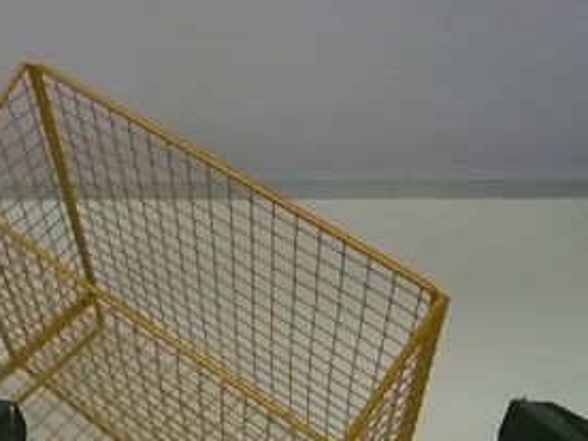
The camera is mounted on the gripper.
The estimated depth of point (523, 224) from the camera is 68.7 cm.
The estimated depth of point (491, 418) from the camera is 56.6 cm.
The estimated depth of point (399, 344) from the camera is 57.3 cm.
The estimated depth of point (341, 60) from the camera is 65.2 cm.
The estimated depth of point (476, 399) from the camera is 57.7 cm.
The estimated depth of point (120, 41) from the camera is 63.7 cm.
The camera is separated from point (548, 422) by 12.6 cm.
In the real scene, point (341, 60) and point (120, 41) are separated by 16.7 cm, point to point.
